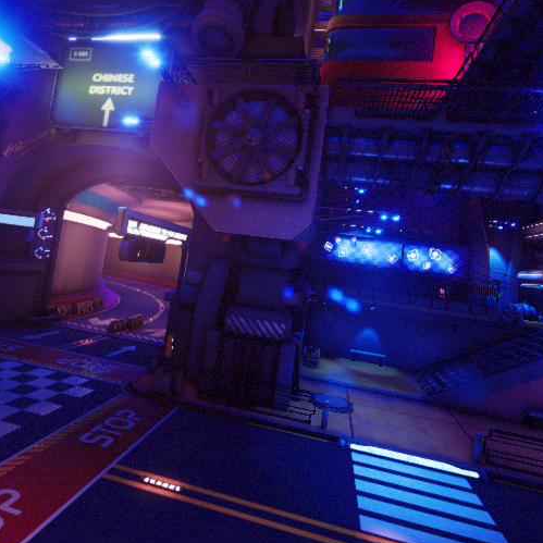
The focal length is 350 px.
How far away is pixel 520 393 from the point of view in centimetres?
1870

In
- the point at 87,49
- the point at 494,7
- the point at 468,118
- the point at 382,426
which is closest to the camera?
the point at 468,118

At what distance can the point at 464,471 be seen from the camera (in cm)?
1300

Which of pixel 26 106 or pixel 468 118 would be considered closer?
pixel 468 118

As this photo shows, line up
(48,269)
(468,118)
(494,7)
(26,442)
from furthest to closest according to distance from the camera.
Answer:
(494,7)
(48,269)
(468,118)
(26,442)

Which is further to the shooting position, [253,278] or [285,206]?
[253,278]

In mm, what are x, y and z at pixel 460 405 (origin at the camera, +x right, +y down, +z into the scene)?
(9777, 6830, 19150)

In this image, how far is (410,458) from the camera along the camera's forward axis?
13286 millimetres

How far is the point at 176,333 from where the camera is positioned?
1897cm

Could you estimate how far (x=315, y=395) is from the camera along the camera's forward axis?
17.6m

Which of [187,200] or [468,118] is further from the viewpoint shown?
[187,200]

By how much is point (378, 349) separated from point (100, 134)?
928 inches

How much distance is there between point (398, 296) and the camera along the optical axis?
84.7 ft

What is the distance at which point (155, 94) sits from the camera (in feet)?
62.6

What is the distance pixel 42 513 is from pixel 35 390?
7464 mm

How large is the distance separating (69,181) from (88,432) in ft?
61.9

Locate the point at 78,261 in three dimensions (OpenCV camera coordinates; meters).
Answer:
(-17.45, -0.98, 30.87)

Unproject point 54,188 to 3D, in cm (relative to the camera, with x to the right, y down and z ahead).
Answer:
(-1565, -602, 2411)

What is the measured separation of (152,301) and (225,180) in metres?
33.1

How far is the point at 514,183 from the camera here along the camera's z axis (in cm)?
1454

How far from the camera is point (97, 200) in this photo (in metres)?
30.1

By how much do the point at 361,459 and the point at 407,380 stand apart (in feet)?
37.5

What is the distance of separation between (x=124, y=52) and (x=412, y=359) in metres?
27.5
